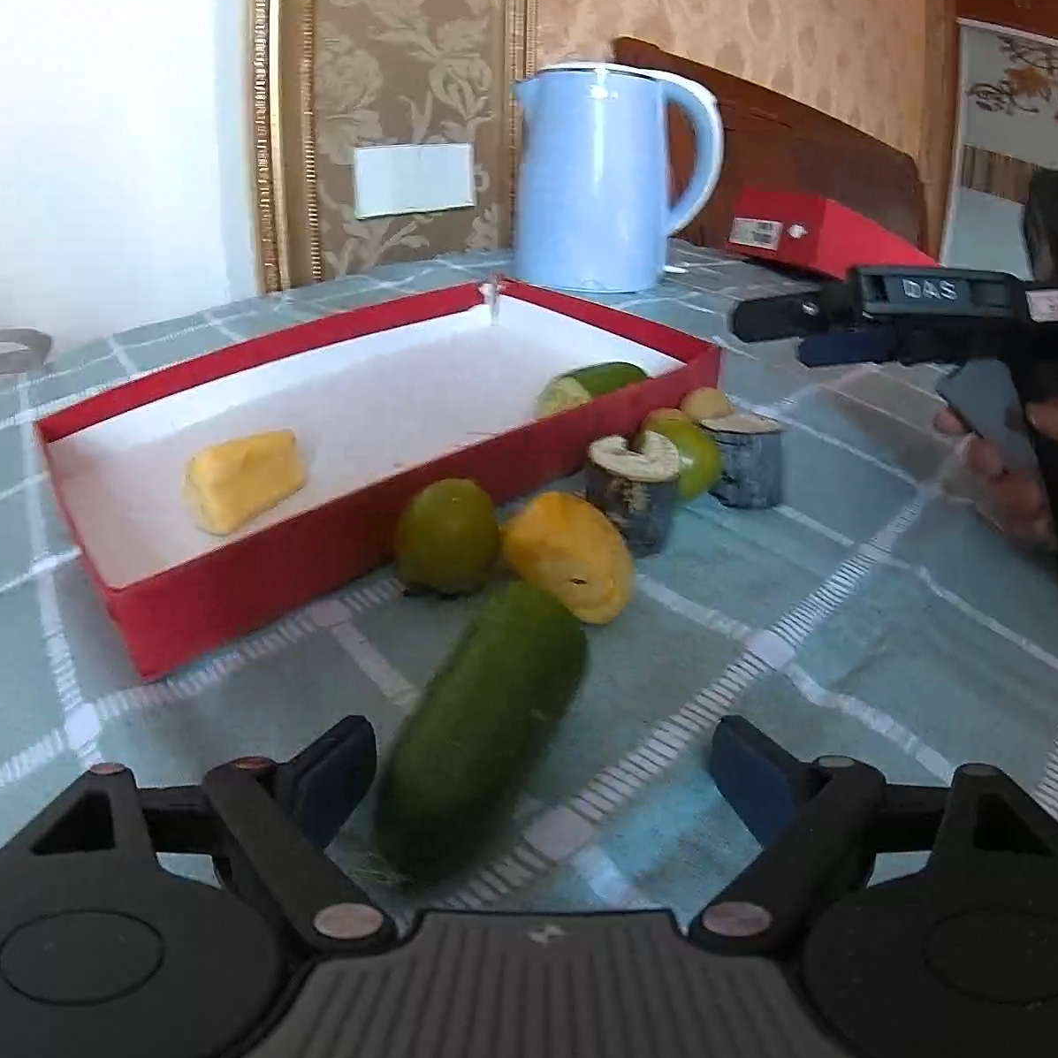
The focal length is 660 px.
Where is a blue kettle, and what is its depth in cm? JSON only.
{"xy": [597, 221], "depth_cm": 56.3}
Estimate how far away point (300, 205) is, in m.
0.623
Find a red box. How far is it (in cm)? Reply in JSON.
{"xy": [244, 580], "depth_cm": 18.4}
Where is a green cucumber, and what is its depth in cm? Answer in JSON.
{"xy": [465, 751], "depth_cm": 13.1}
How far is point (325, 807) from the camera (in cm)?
11.3
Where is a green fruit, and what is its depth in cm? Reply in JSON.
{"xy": [445, 536], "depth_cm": 19.9}
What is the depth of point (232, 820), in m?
0.078
